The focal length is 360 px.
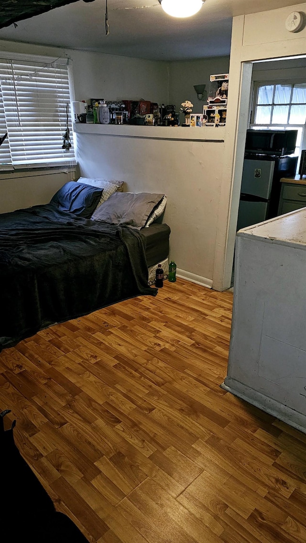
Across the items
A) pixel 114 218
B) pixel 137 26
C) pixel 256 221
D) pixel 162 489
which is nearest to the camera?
pixel 162 489

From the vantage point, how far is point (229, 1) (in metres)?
2.34

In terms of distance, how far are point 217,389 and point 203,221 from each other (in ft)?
5.70

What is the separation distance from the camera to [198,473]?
1.63m

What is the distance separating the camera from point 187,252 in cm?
365

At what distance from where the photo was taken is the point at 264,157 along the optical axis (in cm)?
412

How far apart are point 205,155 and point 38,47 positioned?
88.1 inches

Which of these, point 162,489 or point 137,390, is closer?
point 162,489

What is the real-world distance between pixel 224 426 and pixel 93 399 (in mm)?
748

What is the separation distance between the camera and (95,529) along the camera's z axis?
1.40 metres

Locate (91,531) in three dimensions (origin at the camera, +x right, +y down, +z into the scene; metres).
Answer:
(-0.24, 1.01, 1.39)

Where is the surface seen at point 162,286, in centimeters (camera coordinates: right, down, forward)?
(9, 15, 355)

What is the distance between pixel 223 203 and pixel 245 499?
2310 mm

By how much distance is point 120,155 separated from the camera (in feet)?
13.0

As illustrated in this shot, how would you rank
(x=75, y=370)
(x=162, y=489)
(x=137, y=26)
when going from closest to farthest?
(x=162, y=489) → (x=75, y=370) → (x=137, y=26)

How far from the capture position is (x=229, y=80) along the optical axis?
292 cm

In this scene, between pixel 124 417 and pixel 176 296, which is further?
pixel 176 296

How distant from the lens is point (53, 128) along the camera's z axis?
421cm

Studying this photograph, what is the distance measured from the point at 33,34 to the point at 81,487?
3741 mm

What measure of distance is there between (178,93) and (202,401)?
459cm

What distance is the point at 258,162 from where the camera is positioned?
13.6ft

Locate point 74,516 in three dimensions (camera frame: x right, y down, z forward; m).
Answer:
(-0.32, 0.99, 1.45)
